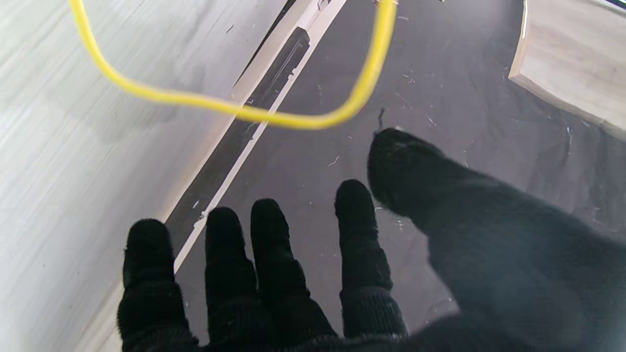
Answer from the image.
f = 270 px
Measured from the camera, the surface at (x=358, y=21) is 63.1 cm away.
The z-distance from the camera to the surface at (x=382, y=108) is 57.2 cm.
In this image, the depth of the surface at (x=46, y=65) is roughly 17.4 cm.
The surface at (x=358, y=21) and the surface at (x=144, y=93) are 53.7 cm apart.
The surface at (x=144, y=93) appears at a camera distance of 27.8 cm.
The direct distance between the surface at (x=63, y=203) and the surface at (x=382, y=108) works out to 53.2 cm.
